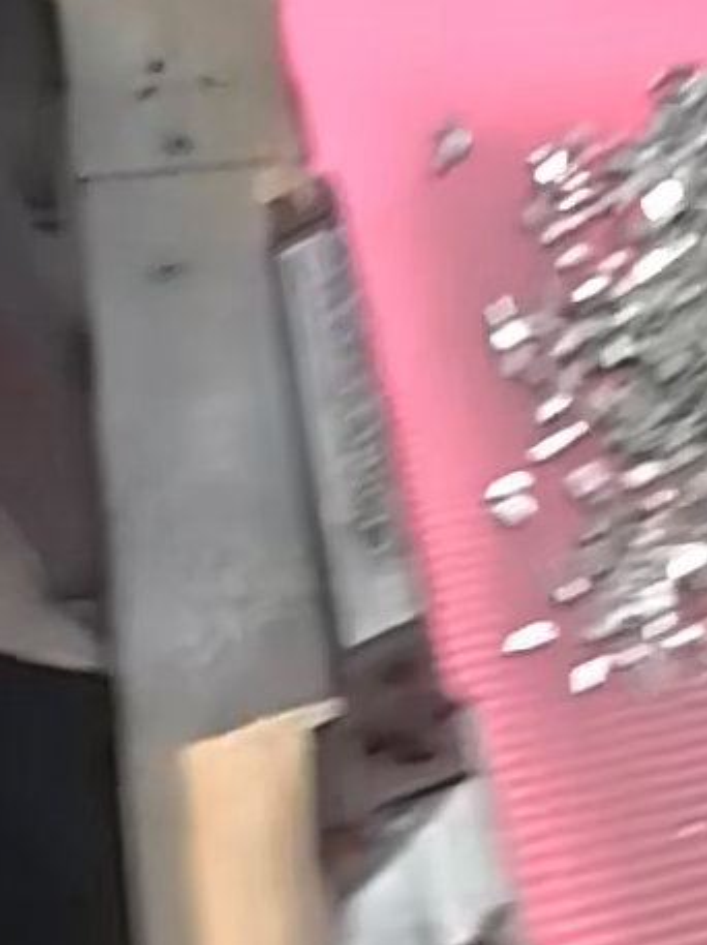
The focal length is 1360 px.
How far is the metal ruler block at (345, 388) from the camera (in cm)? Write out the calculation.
Edge pixels: (300, 188), (383, 638)
True size ≈ 10.5 cm
Size in the image = √((383 − 300)² + (638 − 188)²) = 458 px
Depth = focal length × true size / size in the image = 1360 × 10.5 / 458 = 31.2 cm
